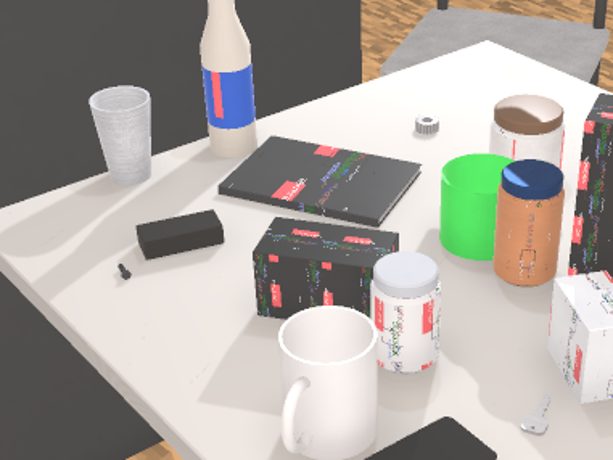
**Camera distance of the spot at pixel x=541, y=234?**
1.10m

**Compare the depth of the box near x=594, y=336 and the bottle near x=227, y=71. Which is farther?**
the bottle

**Which has more distance from the camera: the spot at pixel x=364, y=373 or the cup near x=124, y=132?**
the cup near x=124, y=132

**What depth does the camera see the spot at pixel x=596, y=272 at?**
1.01m

**The cup near x=124, y=132 to the spot at pixel x=403, y=193, how far?**
0.33m

**If you measured from the camera, would the spot at pixel x=403, y=193 or the spot at pixel x=69, y=353 be closer?**
the spot at pixel x=403, y=193

**distance from camera to the spot at pixel x=266, y=148?**
1.40m

**How far are the bottle near x=227, y=71 and the box near x=594, y=336 from each other?**
0.60m

